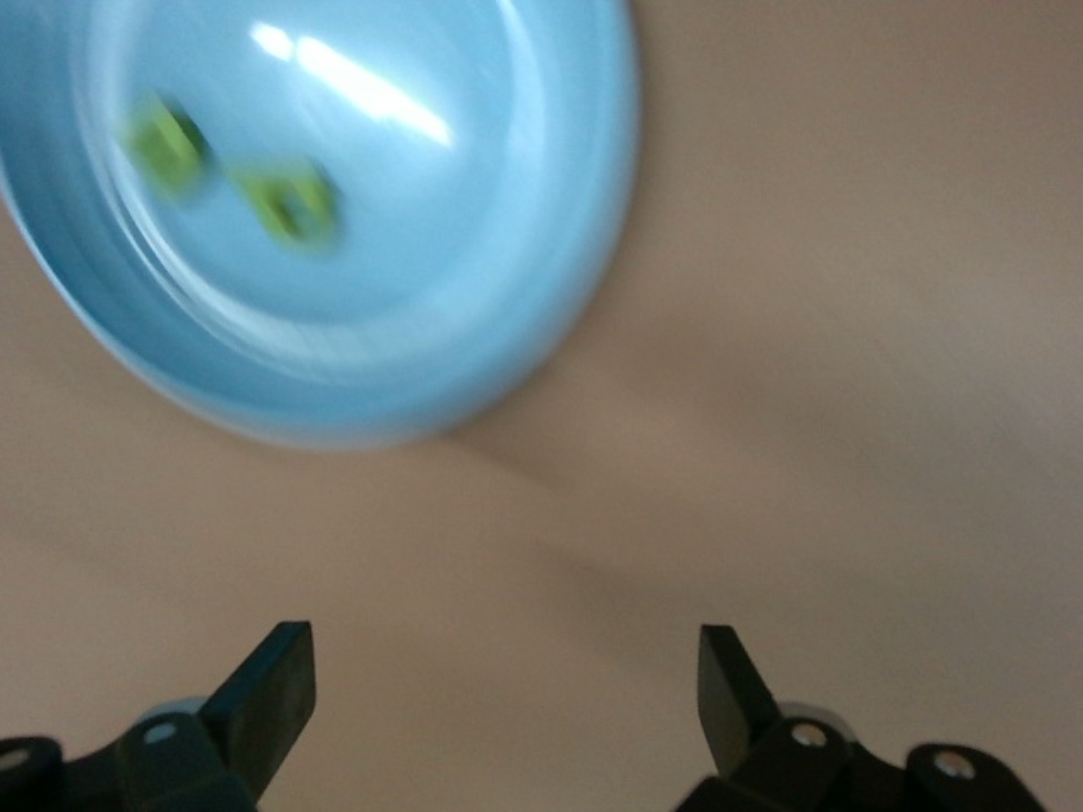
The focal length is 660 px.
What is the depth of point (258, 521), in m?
0.26
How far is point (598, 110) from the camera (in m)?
0.18
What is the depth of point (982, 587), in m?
0.23
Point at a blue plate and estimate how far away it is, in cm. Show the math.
Position in the image: (467, 126)
Opposite edges: (21, 223), (620, 223)
Size in pixels = 620 - 21 = 599 px
True size ≈ 19.1 cm
Depth = focal length · true size / size in pixels = 660 · 19.1 / 599 = 21.0 cm
